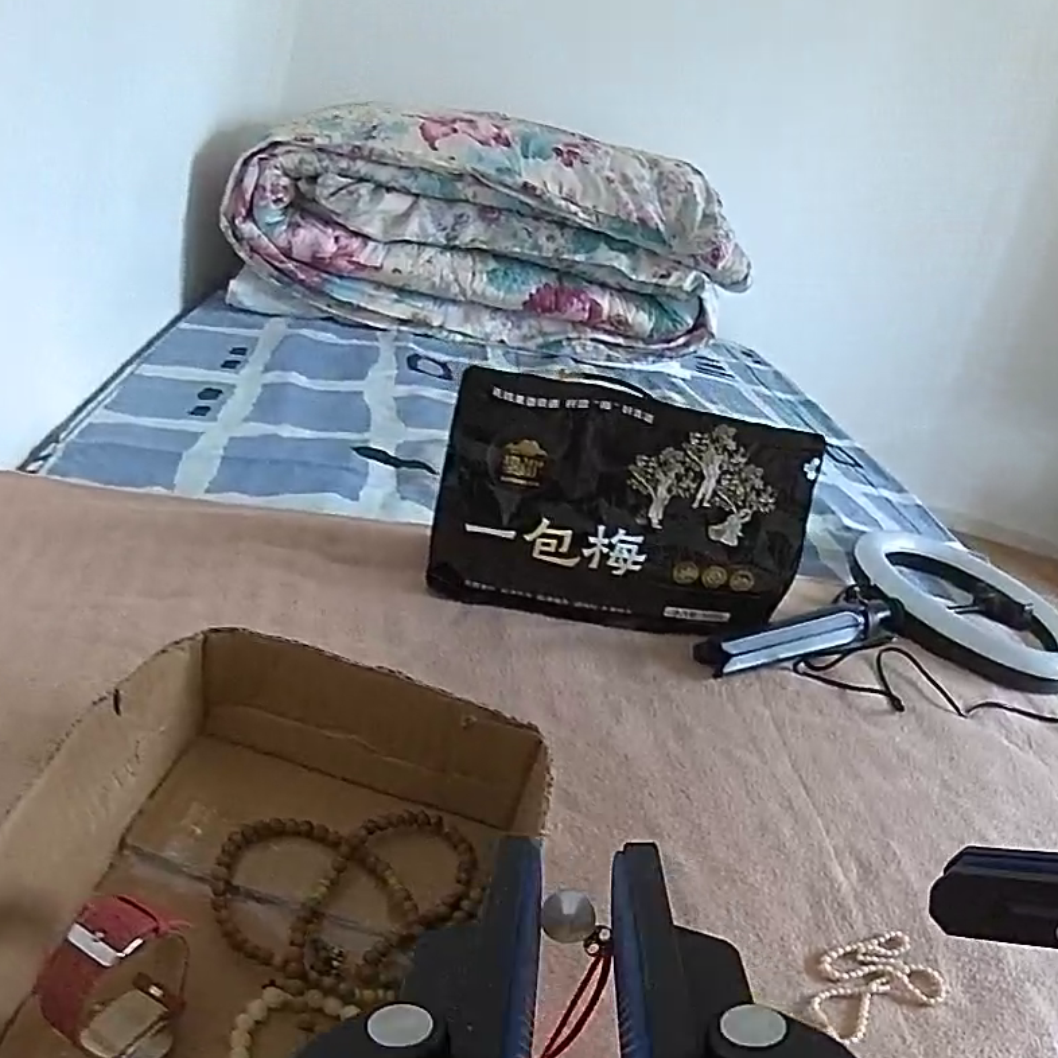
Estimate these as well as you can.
In standard image coordinates, is the x value of the cardboard box at <226, 731> greater than half the image width?
no
If a robot planned a grasp for the black snack bag at <584, 500> assuming it was the size of the red watch, would it underestimate or overestimate the object's width?
underestimate
If both were moved onto an empty tray, which would take up less of its surface, the black snack bag at <584, 500> or the red watch?
the red watch
Pushing the red watch rightward: does that bring it nearer the image centre?
yes
